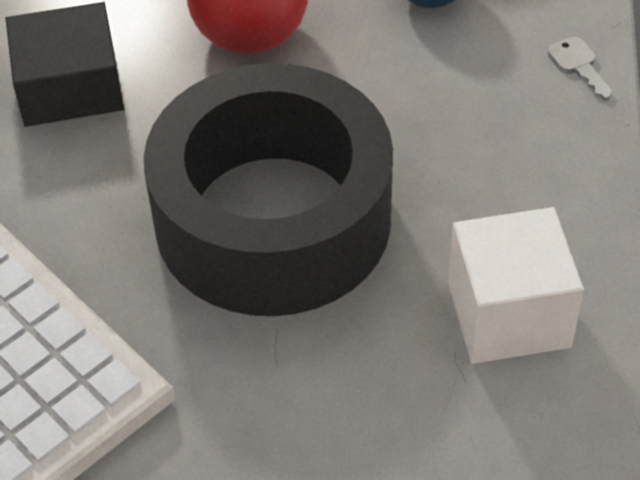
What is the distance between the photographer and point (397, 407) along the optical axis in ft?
2.032

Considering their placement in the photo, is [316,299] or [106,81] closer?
[316,299]

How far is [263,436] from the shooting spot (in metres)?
0.612

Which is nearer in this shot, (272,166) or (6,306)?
(6,306)

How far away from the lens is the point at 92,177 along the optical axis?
70.2 cm

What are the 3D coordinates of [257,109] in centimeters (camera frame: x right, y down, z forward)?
(-2.9, -6.2, 67.8)

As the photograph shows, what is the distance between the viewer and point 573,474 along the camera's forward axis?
1.962 feet

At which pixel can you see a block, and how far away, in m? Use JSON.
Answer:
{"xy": [63, 64], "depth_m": 0.704}

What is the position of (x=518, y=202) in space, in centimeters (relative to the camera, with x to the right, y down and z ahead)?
(9.5, -1.8, 68.7)

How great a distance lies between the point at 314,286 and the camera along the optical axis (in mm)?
638

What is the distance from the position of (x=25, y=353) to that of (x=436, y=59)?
0.267 meters

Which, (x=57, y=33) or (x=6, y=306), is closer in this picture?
(x=6, y=306)

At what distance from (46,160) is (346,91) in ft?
0.511

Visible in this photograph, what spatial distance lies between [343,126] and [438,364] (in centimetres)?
11.7

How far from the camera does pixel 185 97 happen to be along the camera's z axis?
668 millimetres

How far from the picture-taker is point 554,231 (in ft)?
2.030

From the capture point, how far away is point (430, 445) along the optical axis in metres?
0.608

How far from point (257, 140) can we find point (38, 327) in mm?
143
